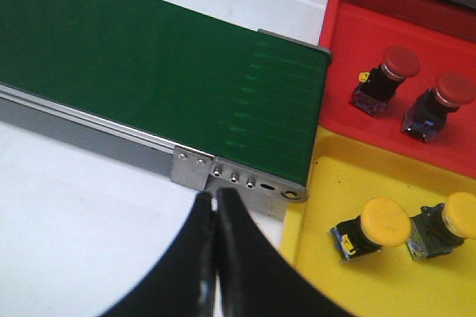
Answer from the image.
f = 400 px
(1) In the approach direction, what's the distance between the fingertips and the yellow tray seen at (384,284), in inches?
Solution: 7.0 in
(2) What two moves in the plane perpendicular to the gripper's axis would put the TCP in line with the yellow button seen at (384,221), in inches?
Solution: Right 4.8 in, down 4.3 in
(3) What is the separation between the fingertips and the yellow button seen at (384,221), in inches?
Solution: 8.8 in
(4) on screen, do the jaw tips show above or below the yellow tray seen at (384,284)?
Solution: Above
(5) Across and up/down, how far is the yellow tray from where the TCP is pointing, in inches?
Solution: Right 5.6 in, down 7.5 in
